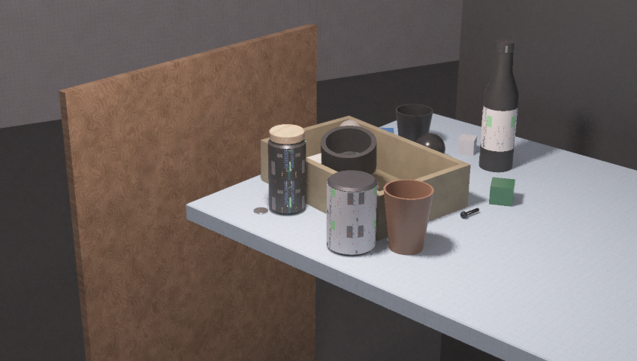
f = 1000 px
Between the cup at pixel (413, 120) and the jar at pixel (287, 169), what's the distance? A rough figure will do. 0.3 meters.
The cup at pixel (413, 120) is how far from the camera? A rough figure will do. 1.8 meters.
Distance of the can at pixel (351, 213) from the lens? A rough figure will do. 1.4 meters.
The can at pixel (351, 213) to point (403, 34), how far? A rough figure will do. 4.2 meters.
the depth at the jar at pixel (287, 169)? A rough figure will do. 1.6 meters.
